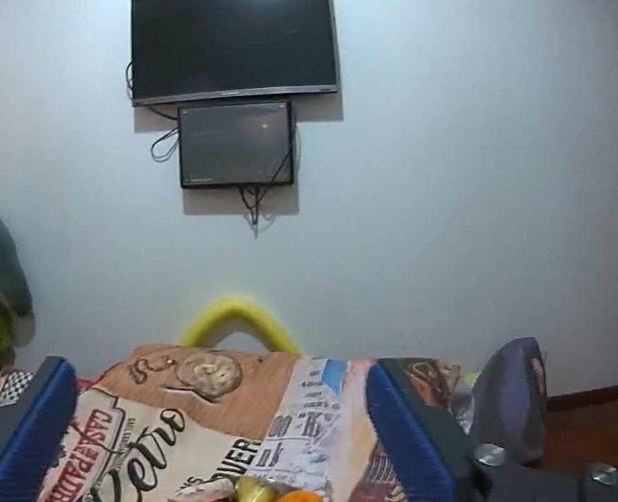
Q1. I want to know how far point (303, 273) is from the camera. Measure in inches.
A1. approx. 62 inches

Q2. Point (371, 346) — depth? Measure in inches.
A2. approx. 64 inches

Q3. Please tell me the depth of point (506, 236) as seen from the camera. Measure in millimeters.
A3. approx. 1551 millimeters

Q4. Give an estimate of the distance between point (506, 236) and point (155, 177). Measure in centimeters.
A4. approx. 133 centimeters

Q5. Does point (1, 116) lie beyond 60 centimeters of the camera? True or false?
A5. true

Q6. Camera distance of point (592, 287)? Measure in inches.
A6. approx. 62 inches

